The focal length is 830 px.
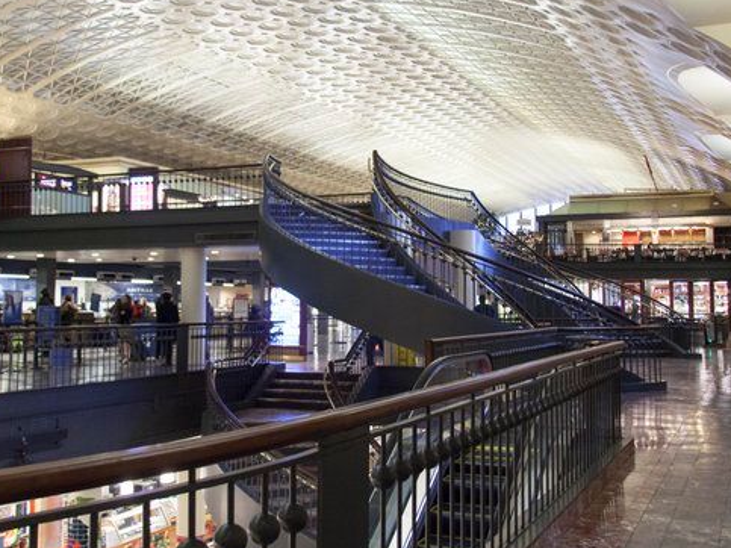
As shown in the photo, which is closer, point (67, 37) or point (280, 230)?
point (280, 230)

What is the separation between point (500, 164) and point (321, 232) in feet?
138

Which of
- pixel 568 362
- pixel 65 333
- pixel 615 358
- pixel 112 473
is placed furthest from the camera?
pixel 65 333

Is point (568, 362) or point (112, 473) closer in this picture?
point (112, 473)

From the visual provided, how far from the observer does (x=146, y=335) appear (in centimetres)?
1618

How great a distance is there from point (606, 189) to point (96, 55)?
4080 centimetres

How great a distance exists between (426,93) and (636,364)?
2649 cm

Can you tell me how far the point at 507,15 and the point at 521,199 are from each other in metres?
42.1

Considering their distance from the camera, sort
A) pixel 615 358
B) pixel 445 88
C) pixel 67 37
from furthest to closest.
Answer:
pixel 445 88
pixel 67 37
pixel 615 358

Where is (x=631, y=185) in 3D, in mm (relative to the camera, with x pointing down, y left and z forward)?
(-6108, -18280, 57130)

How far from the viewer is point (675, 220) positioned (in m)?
44.1

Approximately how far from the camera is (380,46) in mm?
32634

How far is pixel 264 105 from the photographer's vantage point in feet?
133

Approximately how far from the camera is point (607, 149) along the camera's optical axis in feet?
150

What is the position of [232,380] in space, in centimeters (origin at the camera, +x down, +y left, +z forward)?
(226, 284, 1771)

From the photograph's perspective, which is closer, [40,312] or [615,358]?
[615,358]

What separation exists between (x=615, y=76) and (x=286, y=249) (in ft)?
53.0

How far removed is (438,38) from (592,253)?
16.3 metres

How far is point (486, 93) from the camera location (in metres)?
39.2

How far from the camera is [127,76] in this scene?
33.9 metres

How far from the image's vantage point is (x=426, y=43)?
31893 mm

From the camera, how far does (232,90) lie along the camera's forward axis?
37741mm

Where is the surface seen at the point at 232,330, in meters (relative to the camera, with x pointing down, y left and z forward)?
(1.27, 3.01, 18.70)
